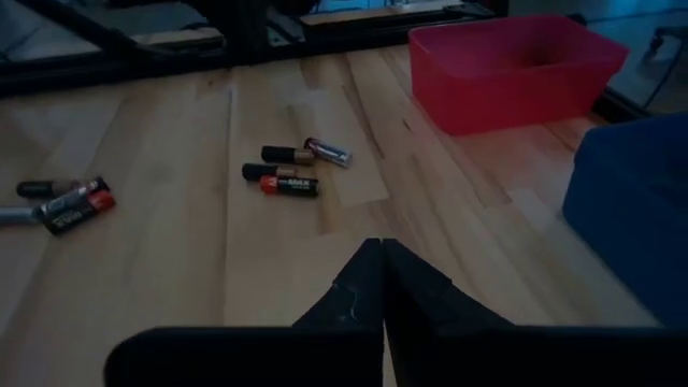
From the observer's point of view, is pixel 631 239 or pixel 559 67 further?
pixel 559 67

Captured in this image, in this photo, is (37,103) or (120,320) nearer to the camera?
(120,320)

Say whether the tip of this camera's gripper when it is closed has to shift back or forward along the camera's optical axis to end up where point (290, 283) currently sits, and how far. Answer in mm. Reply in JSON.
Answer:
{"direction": "forward", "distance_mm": 126}

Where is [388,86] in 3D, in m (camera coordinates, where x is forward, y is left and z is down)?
(0.430, -0.050, -0.134)

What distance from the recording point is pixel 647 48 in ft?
7.677

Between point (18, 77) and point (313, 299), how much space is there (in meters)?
0.515

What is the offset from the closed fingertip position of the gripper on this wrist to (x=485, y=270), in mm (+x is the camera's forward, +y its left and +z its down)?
(127, -83, 33)

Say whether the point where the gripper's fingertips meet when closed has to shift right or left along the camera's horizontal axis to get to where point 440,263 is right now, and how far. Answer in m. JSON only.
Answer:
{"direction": "right", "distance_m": 0.054}

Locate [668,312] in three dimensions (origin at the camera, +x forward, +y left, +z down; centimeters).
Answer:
(19.9, -18.4, 6.7)

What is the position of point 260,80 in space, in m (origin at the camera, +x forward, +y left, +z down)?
(0.460, 0.115, -0.152)

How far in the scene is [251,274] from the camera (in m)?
0.242

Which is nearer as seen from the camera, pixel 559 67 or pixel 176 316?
pixel 176 316

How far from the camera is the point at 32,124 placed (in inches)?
15.84

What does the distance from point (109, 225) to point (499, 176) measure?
33.0 cm

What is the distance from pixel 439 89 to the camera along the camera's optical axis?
33.7 centimetres

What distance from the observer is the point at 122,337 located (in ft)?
0.699

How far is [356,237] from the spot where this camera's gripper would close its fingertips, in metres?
0.153

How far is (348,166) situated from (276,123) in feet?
0.365

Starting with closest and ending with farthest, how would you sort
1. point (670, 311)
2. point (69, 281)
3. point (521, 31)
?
1. point (670, 311)
2. point (69, 281)
3. point (521, 31)

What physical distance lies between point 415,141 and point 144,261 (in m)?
0.256

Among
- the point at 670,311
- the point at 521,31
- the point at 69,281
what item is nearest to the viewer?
the point at 670,311

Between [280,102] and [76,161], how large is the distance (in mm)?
217

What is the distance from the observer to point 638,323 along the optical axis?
0.205 metres

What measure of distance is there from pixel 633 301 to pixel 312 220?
22.0 cm

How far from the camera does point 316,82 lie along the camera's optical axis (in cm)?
44.8

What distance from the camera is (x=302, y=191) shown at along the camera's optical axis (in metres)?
0.291

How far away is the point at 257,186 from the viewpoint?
1.006 feet
